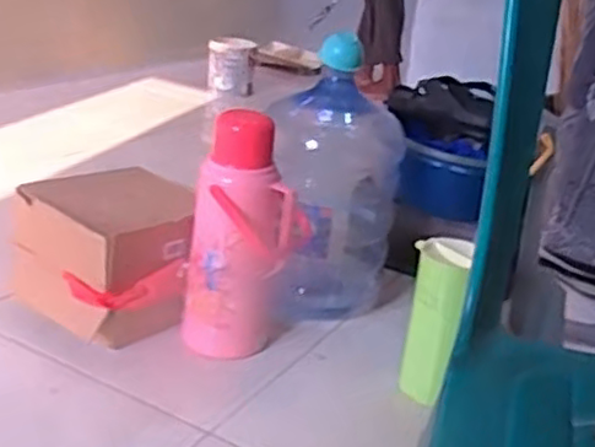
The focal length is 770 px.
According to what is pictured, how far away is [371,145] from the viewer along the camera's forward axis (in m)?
1.305

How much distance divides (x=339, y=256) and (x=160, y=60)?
1.611 m

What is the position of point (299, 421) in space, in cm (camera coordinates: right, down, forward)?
(0.4, 27.8, 107.9)

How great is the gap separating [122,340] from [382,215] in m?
0.510

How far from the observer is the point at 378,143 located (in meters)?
1.301

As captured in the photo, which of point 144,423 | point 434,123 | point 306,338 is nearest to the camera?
point 144,423

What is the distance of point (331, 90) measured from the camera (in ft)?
4.111

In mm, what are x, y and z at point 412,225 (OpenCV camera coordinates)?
(212, 3, 1406)

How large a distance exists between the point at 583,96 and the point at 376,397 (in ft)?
2.242

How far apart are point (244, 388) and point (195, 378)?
7.4cm

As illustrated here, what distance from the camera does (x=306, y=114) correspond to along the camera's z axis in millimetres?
1273

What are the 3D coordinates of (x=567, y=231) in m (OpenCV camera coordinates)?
(0.194, 0.006, 0.543)

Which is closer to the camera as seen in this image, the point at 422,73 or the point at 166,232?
the point at 166,232

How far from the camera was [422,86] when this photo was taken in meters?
1.475

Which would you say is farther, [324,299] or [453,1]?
[453,1]

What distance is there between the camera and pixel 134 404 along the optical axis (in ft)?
3.511

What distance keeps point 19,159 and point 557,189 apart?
1.581 m

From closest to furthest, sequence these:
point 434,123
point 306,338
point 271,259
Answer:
point 271,259 → point 306,338 → point 434,123

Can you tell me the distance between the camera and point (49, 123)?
6.760 ft

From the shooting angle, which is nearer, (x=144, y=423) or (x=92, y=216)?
(x=144, y=423)

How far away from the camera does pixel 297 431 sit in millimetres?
1061

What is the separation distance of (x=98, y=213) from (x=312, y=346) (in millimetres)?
402

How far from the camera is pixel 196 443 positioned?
1022 mm
